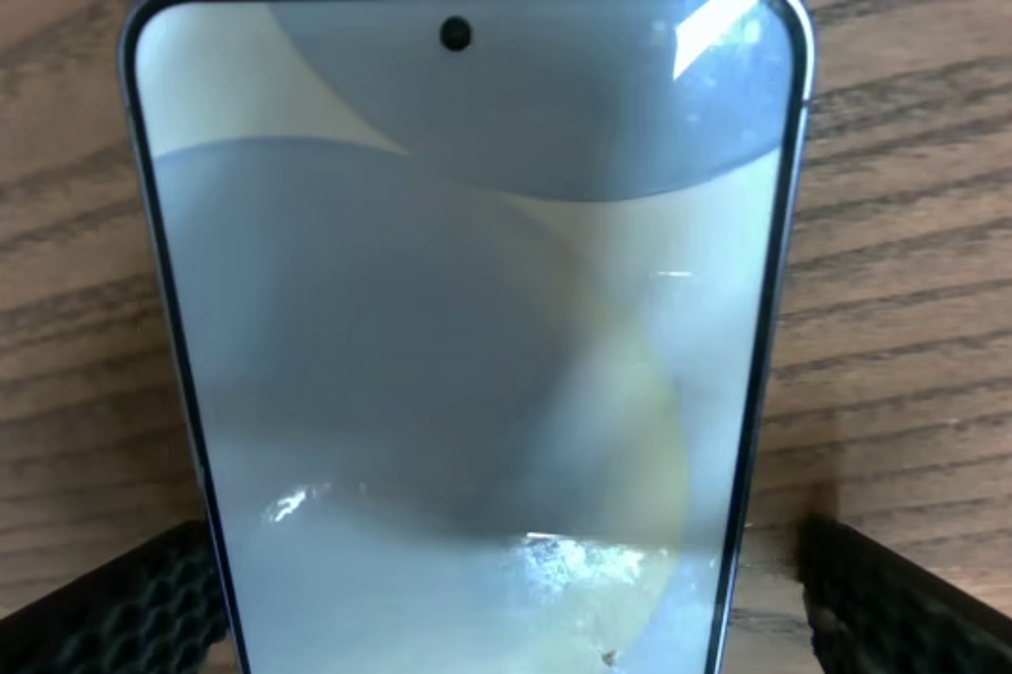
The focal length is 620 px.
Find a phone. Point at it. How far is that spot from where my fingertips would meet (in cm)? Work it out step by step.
Where the fingertips would meet: pixel (494, 558), depth ≈ 9.5 cm
Phone: pixel (471, 182), depth ≈ 7.1 cm
Forward = object depth − fingertip depth = 7.1 − 9.5 = -2.4 cm
Right of the fingertips ≈ -0.2 cm
Down from the fingertips ≈ -5.2 cm
Straight-line distance = √(forward² + right² + down²) = √((-2.4)² + (-0.2)² + (-5.2)²) = 5.7 cm
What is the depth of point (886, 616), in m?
0.08
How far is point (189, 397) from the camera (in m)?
0.08
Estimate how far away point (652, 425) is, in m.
0.08
